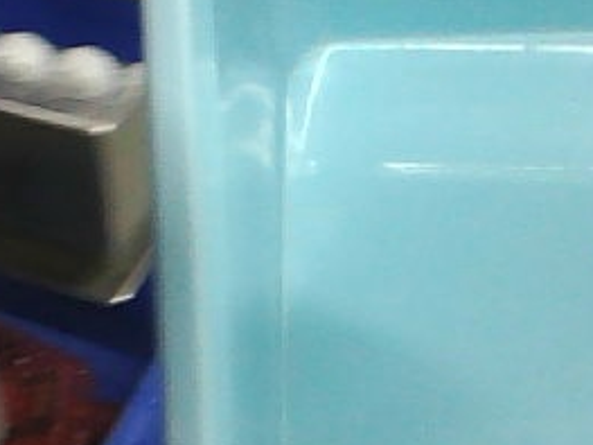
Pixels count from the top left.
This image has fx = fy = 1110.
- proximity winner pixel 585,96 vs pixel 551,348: pixel 551,348
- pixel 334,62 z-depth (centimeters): 23.7
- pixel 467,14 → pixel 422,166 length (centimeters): 3.6
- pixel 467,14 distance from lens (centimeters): 23.5
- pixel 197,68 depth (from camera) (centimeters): 11.4
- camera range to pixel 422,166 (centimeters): 22.1
